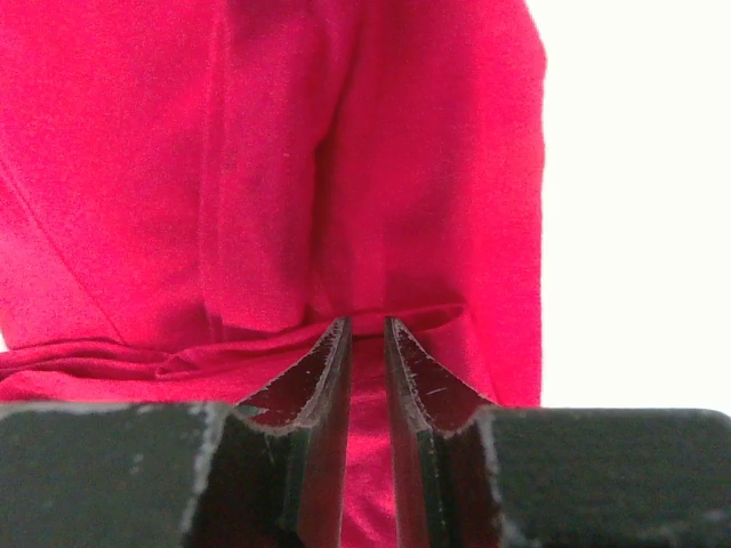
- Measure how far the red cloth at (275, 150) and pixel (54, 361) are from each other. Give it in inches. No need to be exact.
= 6
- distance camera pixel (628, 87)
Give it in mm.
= 125
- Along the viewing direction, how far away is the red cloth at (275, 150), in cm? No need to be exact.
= 14
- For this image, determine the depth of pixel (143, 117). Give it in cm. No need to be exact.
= 15
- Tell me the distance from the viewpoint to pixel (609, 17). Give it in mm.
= 121
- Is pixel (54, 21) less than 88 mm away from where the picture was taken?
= No.
